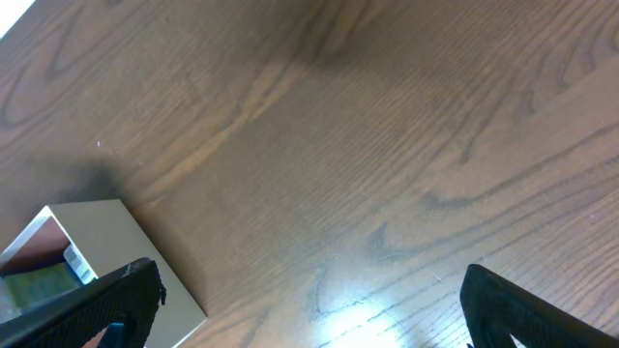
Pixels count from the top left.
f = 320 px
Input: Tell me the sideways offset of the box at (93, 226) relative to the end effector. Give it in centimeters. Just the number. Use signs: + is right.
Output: -23.1
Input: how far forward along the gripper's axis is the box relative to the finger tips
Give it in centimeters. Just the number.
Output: 20.7
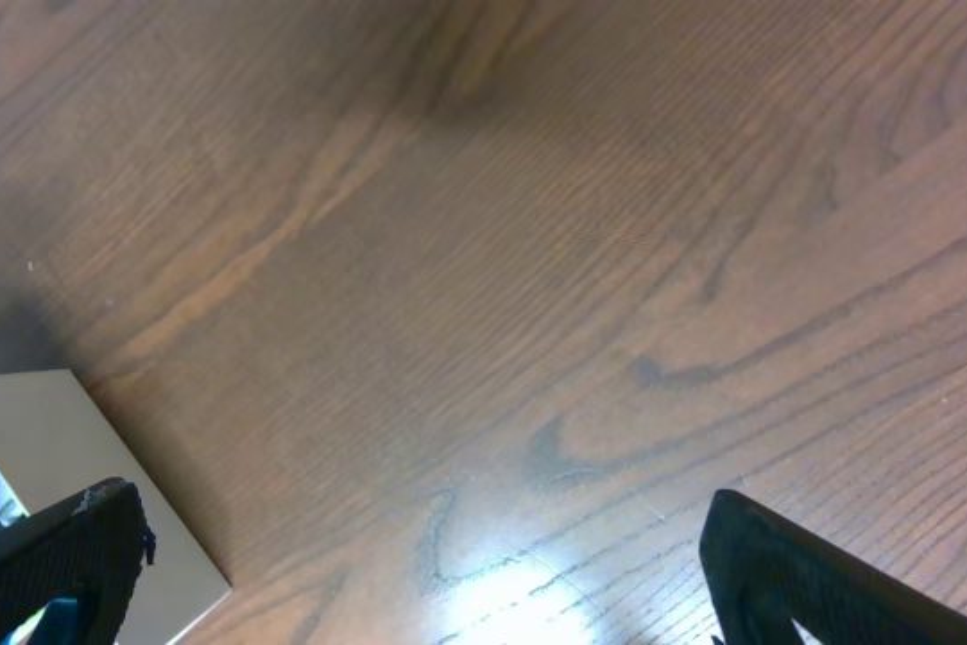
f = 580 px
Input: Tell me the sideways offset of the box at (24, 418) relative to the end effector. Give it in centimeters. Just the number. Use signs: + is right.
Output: -23.0
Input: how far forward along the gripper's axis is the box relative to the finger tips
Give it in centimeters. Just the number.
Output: 20.9
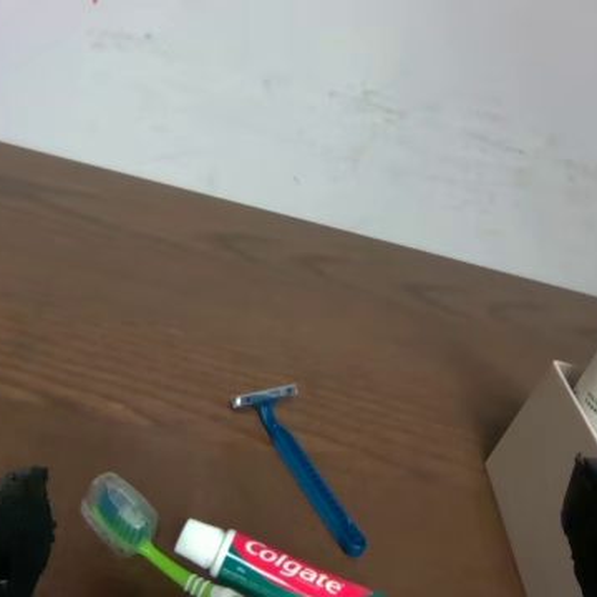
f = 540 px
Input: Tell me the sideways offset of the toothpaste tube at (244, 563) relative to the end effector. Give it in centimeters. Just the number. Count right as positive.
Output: -2.3
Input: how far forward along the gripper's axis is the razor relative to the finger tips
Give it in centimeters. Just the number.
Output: 21.3
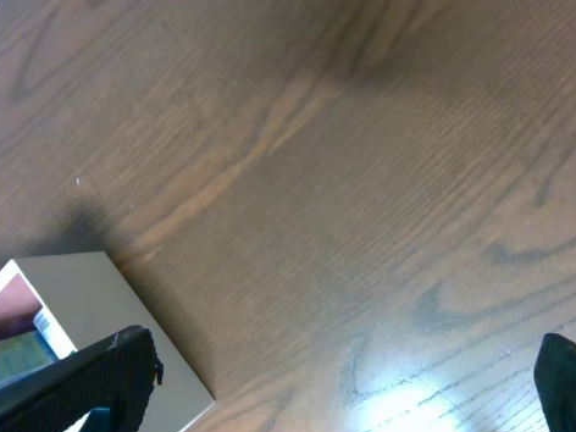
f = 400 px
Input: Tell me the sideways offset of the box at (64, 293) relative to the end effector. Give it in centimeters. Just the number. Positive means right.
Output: -22.9
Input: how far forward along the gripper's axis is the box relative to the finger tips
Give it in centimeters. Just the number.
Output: 19.5
